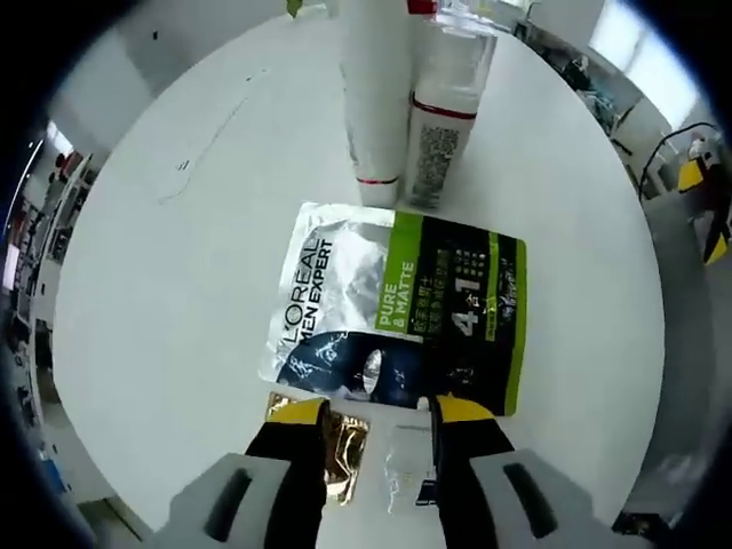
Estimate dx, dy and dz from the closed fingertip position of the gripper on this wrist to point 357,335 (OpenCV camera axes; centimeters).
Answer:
(-0.8, -2.6, 0.5)

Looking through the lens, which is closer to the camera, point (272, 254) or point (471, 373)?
point (471, 373)

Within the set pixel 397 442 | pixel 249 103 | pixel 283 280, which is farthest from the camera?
pixel 249 103

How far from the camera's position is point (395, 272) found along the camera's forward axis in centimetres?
13.7

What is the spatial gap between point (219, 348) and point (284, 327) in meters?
0.053

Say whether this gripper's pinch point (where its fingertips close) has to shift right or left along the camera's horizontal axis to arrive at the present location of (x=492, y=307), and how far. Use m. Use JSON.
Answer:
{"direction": "right", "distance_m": 0.070}

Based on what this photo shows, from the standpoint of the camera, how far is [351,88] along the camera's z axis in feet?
0.218

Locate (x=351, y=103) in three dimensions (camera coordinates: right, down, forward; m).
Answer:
(-0.010, -0.073, 0.074)

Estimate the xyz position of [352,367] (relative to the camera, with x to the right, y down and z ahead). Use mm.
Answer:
(-13, 42, 125)

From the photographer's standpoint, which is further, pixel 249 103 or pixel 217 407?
pixel 249 103

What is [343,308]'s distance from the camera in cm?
13.4

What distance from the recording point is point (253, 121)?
191 mm

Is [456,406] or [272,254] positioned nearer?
[456,406]

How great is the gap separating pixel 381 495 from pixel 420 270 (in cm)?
14.1

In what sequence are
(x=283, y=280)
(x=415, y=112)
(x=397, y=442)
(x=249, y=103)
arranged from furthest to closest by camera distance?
(x=249, y=103)
(x=283, y=280)
(x=397, y=442)
(x=415, y=112)

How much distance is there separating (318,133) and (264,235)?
0.107m

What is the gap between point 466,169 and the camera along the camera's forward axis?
0.163 m

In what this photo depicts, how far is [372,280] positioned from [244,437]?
0.433 feet

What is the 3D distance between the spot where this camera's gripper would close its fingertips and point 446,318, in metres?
0.054

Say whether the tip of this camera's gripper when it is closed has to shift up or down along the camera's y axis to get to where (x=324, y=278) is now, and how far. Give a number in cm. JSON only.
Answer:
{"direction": "up", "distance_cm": 5.7}

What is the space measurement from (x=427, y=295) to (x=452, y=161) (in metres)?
0.073

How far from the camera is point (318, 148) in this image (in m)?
0.171

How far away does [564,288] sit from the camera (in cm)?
13.8

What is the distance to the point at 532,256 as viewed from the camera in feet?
0.472

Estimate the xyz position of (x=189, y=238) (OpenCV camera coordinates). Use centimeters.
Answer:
(-15.8, -4.3, 15.5)

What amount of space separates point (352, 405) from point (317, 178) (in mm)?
154

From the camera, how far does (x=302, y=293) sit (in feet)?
0.455
